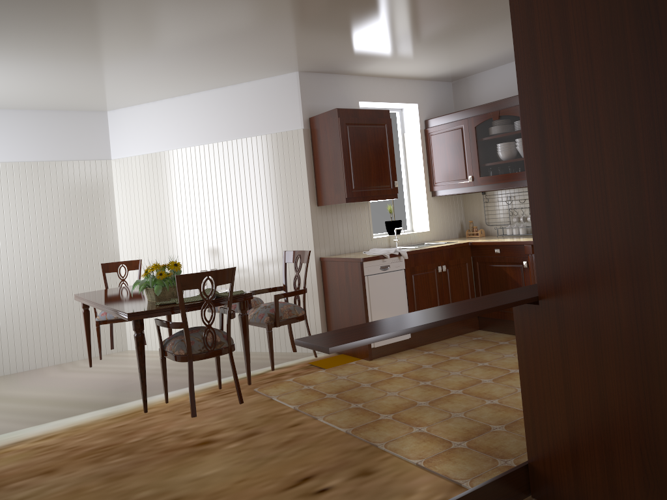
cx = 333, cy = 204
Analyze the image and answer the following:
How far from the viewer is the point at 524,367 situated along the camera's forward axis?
2239mm

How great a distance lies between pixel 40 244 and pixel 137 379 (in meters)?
1.78

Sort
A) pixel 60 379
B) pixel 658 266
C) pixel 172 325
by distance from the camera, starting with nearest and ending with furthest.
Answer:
pixel 658 266 < pixel 172 325 < pixel 60 379

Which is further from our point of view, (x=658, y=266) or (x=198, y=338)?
(x=198, y=338)

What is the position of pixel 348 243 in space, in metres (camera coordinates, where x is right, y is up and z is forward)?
(0.14, -0.36, 5.19)

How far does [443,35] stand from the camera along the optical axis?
435cm

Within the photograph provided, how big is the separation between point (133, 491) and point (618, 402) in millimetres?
2117

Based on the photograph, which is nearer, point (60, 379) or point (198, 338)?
point (198, 338)

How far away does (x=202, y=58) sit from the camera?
4.36 metres

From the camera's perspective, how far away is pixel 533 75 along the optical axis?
6.94 feet

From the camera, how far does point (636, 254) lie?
1843 mm

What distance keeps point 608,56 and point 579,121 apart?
0.75 ft

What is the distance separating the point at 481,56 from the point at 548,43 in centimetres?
316

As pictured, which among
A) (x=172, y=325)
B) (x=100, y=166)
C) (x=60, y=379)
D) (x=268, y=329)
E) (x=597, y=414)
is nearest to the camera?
(x=597, y=414)

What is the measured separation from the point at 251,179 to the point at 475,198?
2.31 meters

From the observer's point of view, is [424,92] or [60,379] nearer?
[60,379]

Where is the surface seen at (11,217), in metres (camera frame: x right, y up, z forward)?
(-3.00, -0.13, 5.36)

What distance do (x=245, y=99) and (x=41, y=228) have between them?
91.4 inches

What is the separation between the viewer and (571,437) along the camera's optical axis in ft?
6.84

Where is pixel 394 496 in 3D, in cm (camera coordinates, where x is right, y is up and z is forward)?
(25, -121, 238)

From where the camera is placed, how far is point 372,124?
4860mm

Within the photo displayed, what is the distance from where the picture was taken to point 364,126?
15.8 ft

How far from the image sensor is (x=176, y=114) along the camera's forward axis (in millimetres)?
5557
